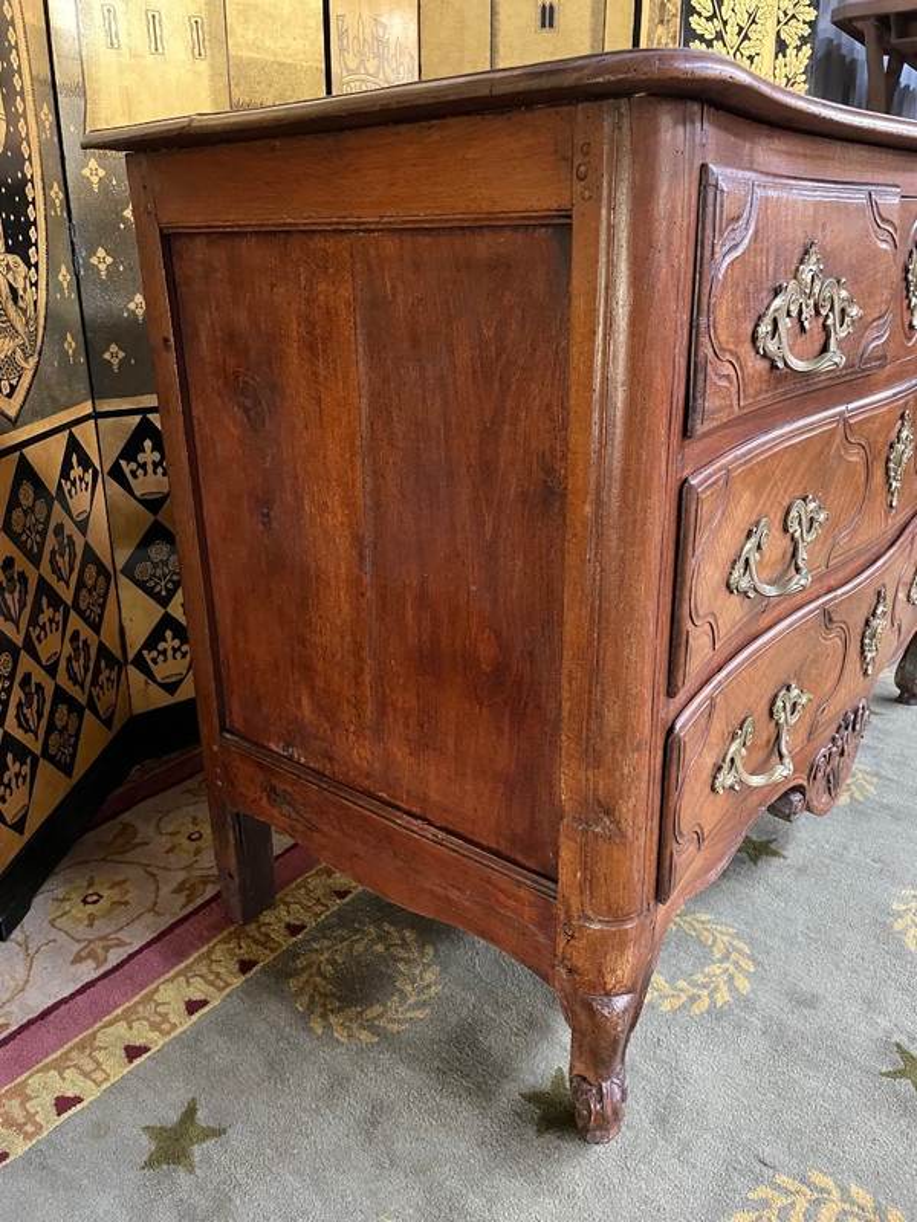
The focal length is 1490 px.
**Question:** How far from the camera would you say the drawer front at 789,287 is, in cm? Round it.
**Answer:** about 117 centimeters

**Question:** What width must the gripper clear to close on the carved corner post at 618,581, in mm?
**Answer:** about 74 millimeters

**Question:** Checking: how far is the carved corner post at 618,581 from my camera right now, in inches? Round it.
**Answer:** about 44 inches

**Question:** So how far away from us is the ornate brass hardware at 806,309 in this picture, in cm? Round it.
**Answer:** about 120 centimeters

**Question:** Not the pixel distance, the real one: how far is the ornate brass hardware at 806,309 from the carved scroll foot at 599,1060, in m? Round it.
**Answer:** about 0.65 meters

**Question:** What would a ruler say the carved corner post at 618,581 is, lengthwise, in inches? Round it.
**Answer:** about 30 inches

